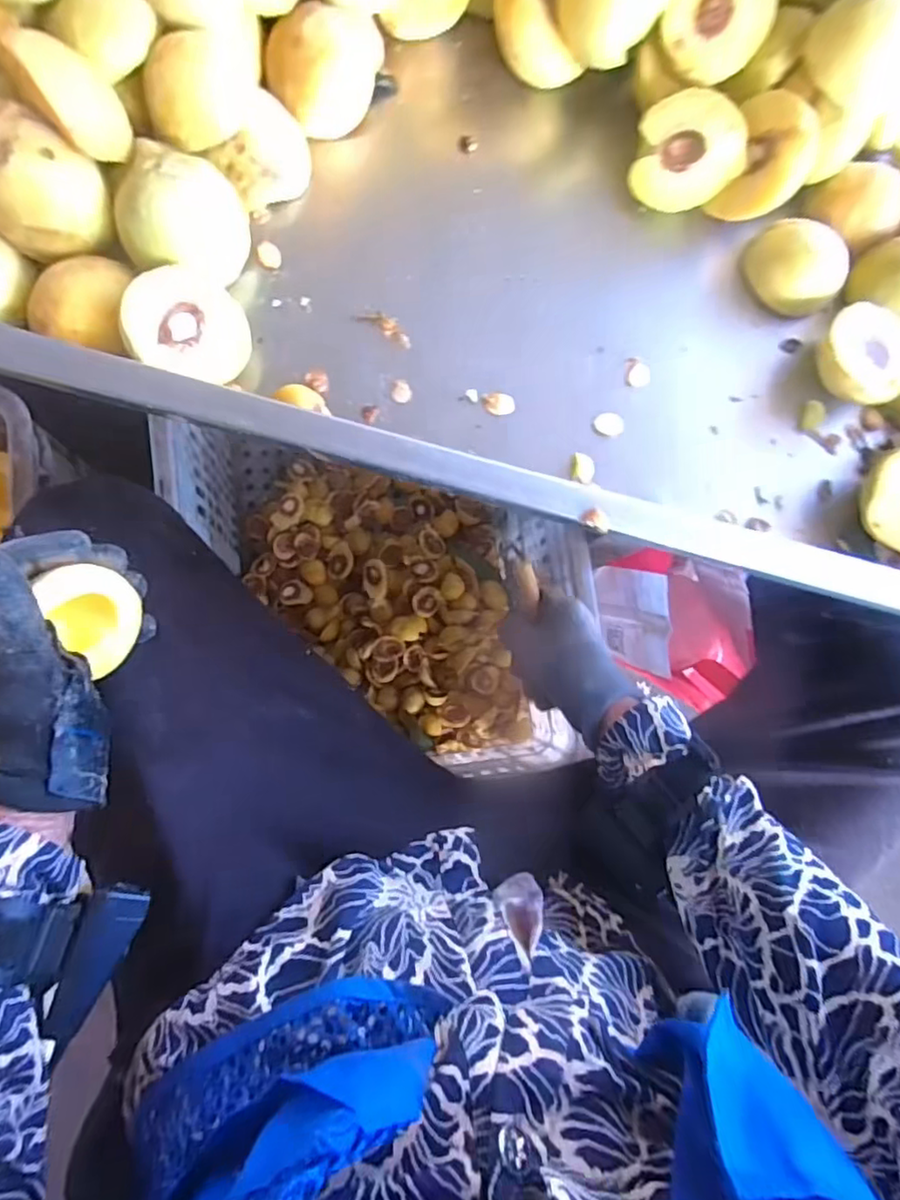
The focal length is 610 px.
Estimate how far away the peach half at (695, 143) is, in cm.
40.8
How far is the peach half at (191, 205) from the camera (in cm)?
34.6
